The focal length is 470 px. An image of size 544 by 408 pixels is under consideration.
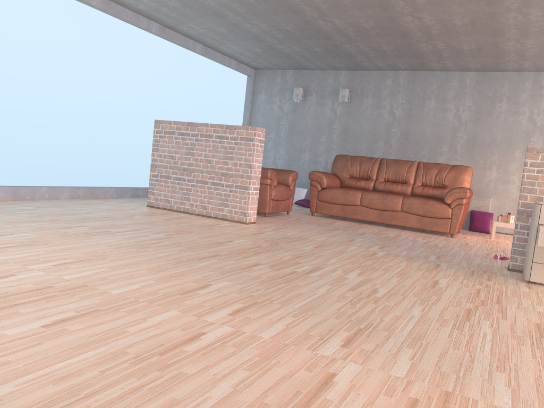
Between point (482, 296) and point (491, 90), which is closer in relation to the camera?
point (482, 296)

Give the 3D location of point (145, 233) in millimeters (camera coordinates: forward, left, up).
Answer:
(3865, 1035, -242)

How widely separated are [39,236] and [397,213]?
14.6 ft

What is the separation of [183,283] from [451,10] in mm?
4164

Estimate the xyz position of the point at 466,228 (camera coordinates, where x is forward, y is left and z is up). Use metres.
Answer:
(7.36, -3.04, -0.39)

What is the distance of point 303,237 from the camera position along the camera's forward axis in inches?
181

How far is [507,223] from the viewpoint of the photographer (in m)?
6.28

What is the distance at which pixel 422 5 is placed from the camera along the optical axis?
4850 millimetres

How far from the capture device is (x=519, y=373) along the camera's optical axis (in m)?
1.75

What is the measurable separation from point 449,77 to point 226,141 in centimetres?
433

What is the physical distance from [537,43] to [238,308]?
17.8ft

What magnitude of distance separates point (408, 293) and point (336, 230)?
262 cm

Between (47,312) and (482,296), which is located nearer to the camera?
(47,312)

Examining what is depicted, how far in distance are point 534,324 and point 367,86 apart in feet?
20.8

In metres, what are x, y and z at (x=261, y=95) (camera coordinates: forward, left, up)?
(9.12, 0.21, 2.10)

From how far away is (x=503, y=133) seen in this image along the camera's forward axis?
7.25m

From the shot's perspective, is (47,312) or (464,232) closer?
(47,312)

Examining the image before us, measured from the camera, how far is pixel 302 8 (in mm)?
5348

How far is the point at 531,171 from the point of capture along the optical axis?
389cm

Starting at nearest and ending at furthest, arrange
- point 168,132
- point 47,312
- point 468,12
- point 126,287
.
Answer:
point 47,312
point 126,287
point 468,12
point 168,132

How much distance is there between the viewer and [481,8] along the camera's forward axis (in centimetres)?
476

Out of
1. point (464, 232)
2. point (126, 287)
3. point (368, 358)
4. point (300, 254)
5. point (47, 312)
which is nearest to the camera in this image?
point (368, 358)

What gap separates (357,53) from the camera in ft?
23.2
